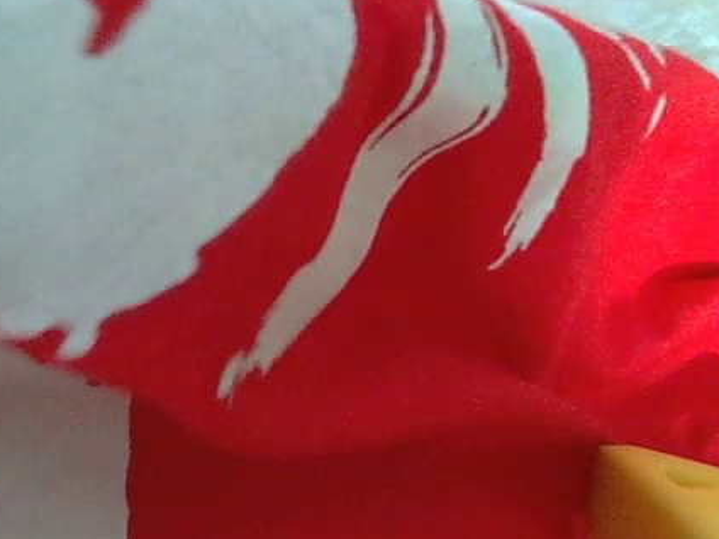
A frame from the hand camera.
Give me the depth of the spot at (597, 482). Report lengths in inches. 3.7 in.
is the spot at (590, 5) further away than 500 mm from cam No.
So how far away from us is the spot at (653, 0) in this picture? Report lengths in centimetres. 29.1 cm.
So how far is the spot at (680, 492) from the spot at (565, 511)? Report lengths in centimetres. 2.4 cm.
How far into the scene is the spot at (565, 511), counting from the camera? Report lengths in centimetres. 10.0 cm.
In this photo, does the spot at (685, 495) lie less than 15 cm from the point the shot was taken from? Yes.
